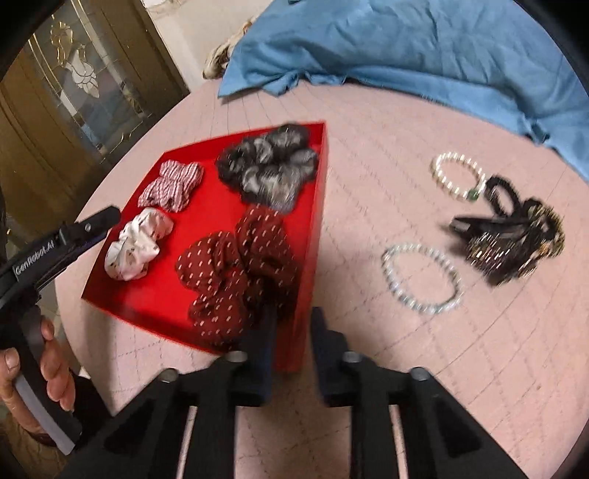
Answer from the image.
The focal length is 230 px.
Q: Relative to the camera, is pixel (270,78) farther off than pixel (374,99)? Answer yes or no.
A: Yes.
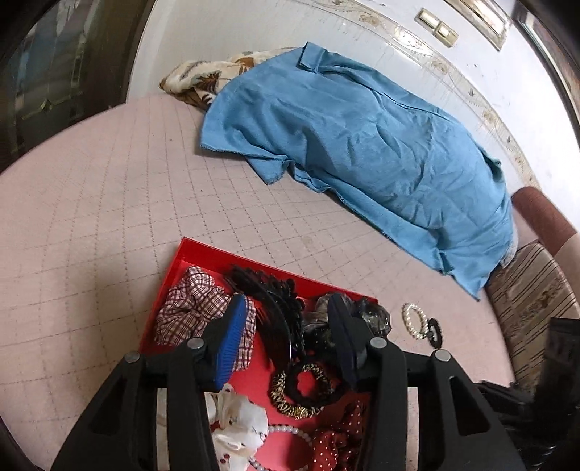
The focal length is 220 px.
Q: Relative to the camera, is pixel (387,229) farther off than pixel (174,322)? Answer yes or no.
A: Yes.
